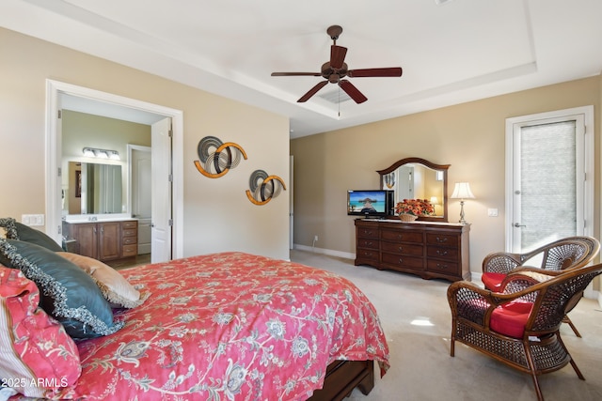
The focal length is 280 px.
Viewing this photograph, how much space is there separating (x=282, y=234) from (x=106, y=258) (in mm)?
3243

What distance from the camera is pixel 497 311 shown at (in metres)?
1.98

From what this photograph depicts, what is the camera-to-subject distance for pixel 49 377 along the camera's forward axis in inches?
31.1

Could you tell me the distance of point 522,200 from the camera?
3.96 metres

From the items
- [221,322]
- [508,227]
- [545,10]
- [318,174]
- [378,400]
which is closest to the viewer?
[221,322]

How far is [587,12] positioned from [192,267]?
3.83m

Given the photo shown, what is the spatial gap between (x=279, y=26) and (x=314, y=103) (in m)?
2.09

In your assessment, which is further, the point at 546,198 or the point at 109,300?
the point at 546,198

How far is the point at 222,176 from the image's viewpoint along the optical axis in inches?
163

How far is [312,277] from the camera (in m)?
1.77

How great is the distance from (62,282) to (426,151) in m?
5.07

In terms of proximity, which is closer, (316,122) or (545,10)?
(545,10)

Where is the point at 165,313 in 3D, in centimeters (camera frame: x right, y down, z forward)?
(-62, 51, 125)

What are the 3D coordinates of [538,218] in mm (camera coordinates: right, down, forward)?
(3303, 249, 3842)

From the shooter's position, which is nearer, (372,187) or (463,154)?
(463,154)

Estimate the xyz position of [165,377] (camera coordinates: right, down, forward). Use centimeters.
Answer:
(-46, 60, 94)

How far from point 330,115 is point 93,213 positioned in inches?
190

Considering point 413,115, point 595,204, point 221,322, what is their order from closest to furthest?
point 221,322 → point 595,204 → point 413,115

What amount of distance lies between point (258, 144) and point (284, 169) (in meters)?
0.73

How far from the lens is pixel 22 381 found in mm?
784

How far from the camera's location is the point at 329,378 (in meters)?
1.57

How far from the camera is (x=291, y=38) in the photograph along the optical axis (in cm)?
291

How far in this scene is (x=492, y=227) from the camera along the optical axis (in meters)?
4.20
